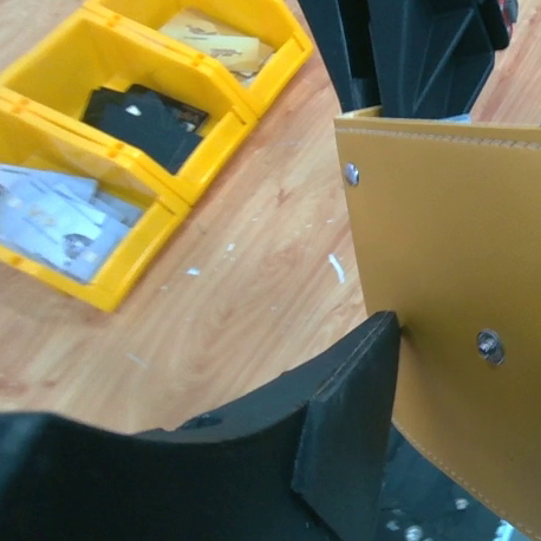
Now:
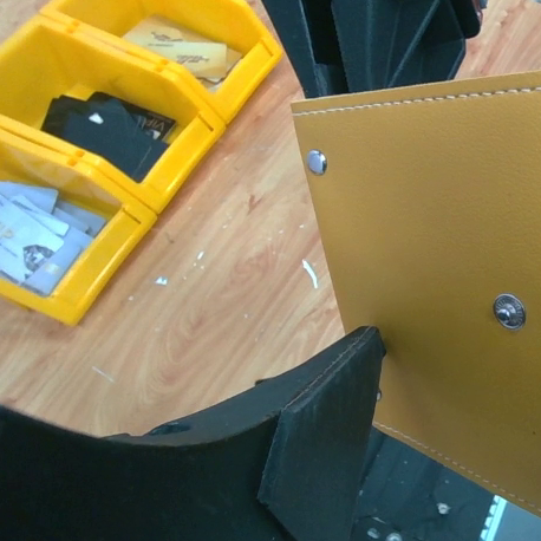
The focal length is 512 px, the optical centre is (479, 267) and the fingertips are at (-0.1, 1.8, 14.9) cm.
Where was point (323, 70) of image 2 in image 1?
[358, 84]
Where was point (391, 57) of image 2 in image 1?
[422, 72]
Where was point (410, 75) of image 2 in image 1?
[439, 87]
